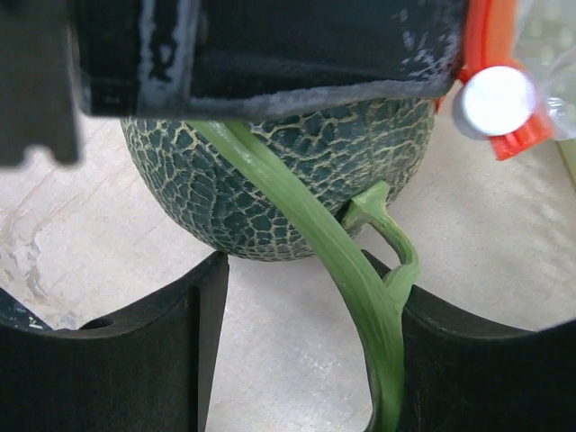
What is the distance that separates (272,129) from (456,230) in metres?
0.14

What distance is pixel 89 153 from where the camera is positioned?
0.23 meters

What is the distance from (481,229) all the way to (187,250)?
0.554ft

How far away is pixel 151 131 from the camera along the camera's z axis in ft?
0.32

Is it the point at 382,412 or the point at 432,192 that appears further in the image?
the point at 432,192

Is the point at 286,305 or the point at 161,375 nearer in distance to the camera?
the point at 161,375

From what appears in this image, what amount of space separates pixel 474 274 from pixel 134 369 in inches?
6.97

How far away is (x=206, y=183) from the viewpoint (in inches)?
3.78

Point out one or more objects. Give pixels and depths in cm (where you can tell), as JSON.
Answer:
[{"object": "netted grey-green melon", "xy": [245, 205], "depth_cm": 9.8}, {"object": "pale green stem", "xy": [360, 288]}]

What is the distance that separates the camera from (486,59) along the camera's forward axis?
0.08 metres

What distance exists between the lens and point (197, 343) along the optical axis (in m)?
0.10

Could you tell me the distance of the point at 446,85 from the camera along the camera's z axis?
0.278 feet

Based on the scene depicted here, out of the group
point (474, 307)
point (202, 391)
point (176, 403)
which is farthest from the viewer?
point (474, 307)

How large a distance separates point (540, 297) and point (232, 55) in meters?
0.20

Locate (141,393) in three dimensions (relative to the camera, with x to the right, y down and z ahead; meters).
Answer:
(-0.029, 0.033, 0.067)

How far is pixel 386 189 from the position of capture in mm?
104

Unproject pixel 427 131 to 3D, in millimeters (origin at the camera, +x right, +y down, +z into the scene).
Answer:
(40, -27, 106)

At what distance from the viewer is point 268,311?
0.21m
